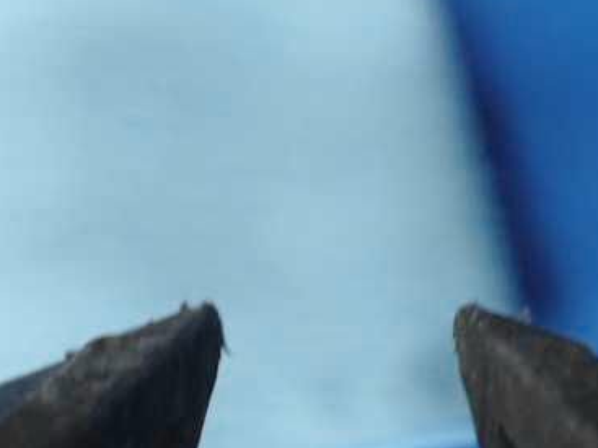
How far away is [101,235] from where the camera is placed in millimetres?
232

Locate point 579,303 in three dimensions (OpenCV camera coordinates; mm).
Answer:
(59, 17, 221)

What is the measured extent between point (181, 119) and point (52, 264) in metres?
0.042

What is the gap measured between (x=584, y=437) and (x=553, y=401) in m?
0.010

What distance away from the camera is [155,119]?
0.234 m

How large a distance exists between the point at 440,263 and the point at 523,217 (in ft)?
0.066

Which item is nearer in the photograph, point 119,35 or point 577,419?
point 577,419

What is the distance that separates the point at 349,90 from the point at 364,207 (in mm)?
26

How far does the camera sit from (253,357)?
0.226 meters

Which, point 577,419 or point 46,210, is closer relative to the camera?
point 577,419

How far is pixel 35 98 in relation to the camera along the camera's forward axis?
238mm

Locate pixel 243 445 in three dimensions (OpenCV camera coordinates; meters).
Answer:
(-0.012, 0.047, 0.224)

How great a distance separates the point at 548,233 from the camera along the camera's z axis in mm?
224

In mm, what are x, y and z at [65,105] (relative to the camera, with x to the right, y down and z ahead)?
(-51, -26, 237)

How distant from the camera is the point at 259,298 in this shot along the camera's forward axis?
0.228 meters

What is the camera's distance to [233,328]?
0.746 ft

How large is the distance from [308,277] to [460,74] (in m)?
0.055

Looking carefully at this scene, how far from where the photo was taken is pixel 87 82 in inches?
9.32

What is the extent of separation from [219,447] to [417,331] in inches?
1.93

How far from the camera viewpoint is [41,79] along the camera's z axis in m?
0.238
